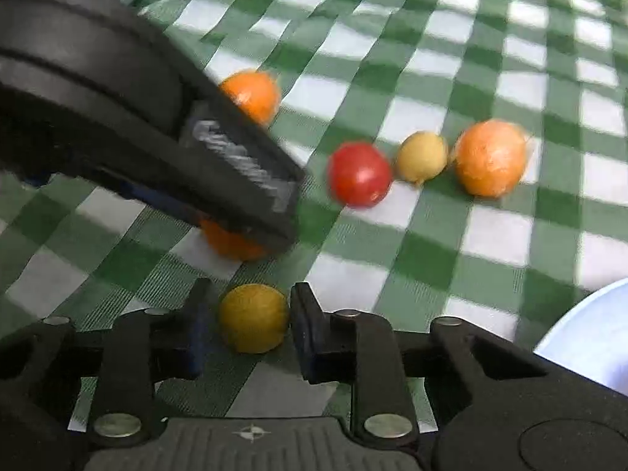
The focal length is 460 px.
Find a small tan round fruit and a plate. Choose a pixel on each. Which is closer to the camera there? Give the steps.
Small tan round fruit: at (423, 156), depth ≈ 22.0 cm
Plate: at (627, 323), depth ≈ 14.0 cm
Depths: 14.0 < 22.0
Closer to the camera: plate
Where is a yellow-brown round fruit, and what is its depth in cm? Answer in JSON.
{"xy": [252, 311], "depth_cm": 16.0}
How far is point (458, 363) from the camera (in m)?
0.073
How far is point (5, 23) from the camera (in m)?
0.066
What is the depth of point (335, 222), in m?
0.218
